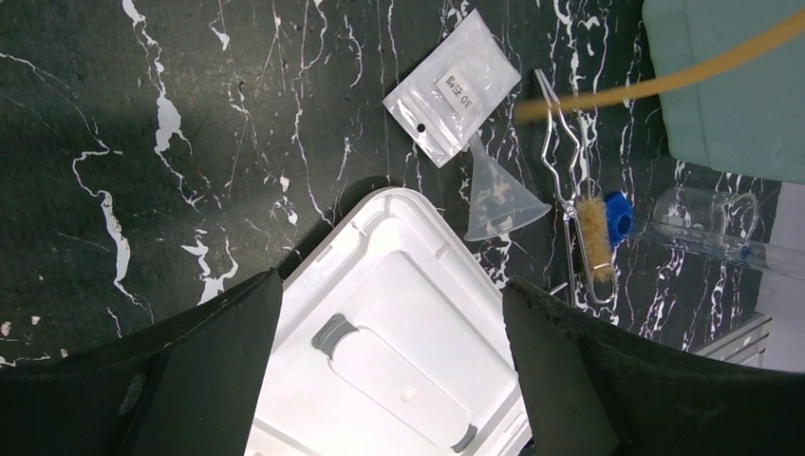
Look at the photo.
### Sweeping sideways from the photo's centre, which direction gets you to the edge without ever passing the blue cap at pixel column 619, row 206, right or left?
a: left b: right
a

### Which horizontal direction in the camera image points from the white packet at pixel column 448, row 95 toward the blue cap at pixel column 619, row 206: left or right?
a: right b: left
a

